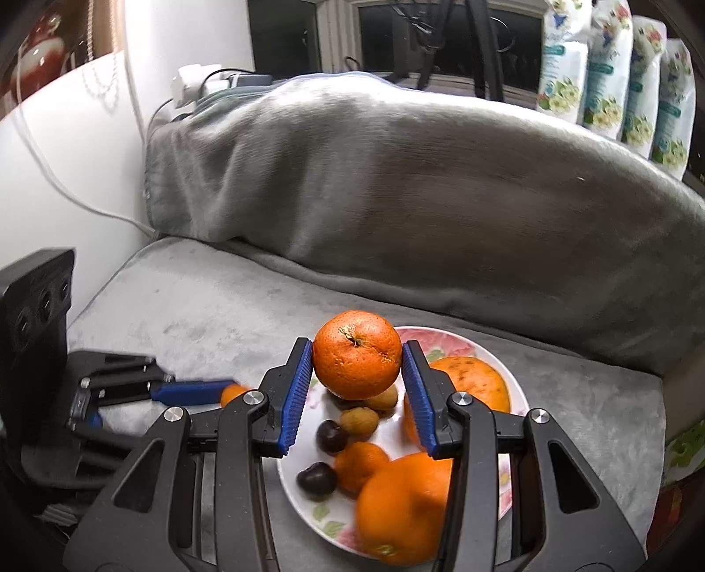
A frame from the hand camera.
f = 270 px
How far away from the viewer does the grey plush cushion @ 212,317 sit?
Approximately 27.9 cm.
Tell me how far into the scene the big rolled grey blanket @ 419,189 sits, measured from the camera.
Roughly 18.8 cm.
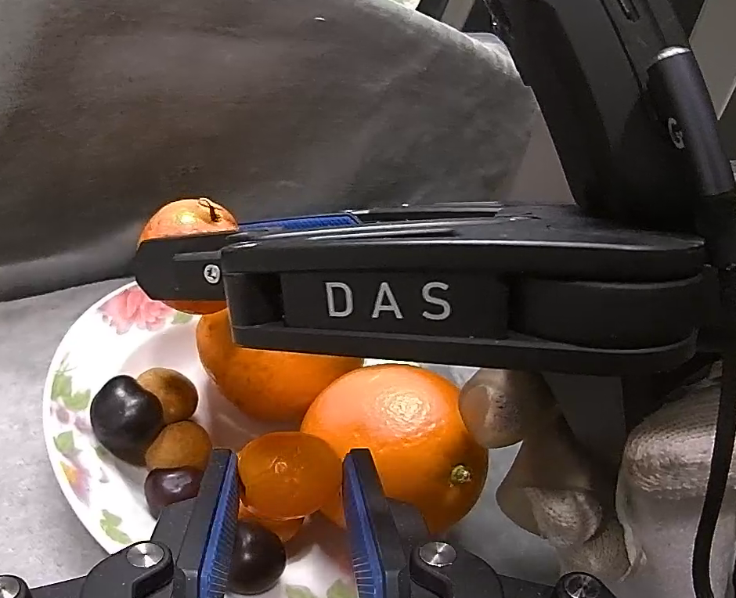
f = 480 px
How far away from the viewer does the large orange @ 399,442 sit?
Approximately 14.2 cm.
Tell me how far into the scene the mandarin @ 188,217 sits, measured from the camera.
Roughly 14.9 cm.
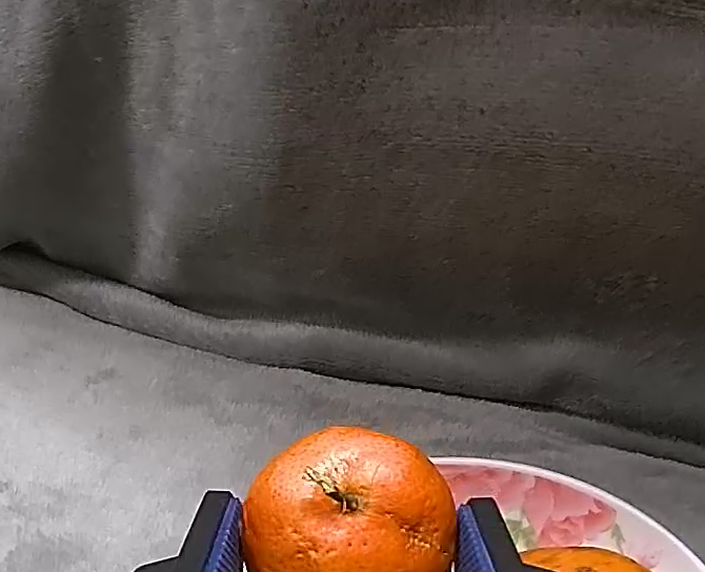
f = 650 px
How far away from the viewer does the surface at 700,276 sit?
Approximately 16.6 cm.
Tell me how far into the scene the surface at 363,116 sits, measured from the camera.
Roughly 17.2 cm.
